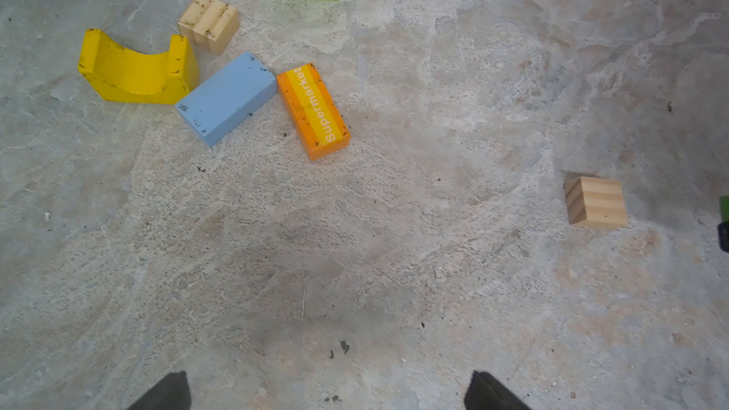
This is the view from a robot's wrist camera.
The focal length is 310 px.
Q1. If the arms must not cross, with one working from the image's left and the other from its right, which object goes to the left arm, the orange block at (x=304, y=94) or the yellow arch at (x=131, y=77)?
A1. The yellow arch

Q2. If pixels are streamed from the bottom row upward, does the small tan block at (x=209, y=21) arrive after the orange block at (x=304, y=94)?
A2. Yes

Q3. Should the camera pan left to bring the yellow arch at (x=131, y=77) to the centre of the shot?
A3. Yes

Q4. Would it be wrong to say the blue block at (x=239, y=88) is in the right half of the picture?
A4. Yes

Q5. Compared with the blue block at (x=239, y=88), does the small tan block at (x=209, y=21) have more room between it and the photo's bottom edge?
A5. Yes

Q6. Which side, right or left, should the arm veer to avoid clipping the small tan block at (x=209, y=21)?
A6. Right

